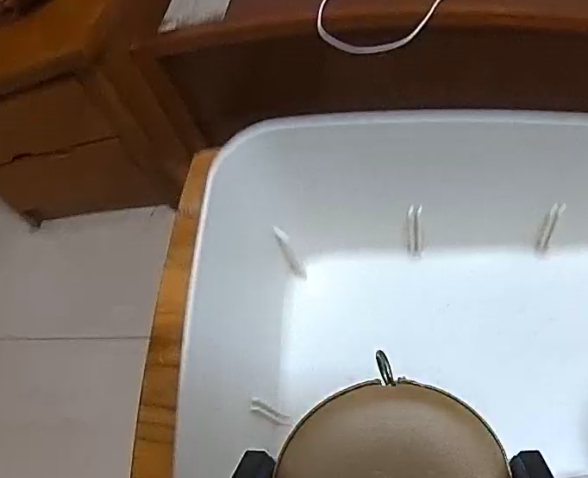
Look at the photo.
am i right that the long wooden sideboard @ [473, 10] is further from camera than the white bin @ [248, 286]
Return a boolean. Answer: true
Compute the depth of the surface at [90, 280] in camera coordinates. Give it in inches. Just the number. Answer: 42.9
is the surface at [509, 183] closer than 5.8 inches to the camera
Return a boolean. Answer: false
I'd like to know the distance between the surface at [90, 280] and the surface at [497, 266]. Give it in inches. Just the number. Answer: 40.2
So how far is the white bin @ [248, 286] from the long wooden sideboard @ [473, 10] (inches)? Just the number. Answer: 28.2
